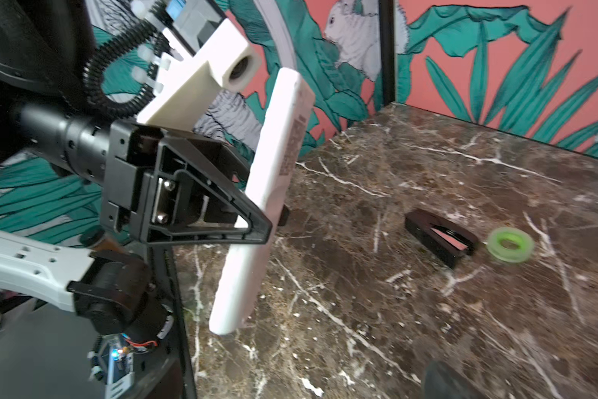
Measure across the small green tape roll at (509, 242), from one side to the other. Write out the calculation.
Physical span: about 5.0 cm
Edges: (504, 261), (515, 228)
Span in the image = sqrt((515 - 504)^2 + (261 - 228)^2) = 35 px
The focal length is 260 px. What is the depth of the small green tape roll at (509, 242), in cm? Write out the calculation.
Distance = focal length * physical span / span in the image = 260 * 5.0 / 35 = 37.1 cm
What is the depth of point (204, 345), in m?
0.392
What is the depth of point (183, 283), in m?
0.492
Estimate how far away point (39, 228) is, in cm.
55.0
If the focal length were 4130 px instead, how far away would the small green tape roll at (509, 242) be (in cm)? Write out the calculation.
Distance = focal length * physical span / span in the image = 4130 * 5.0 / 35 = 590.0 cm
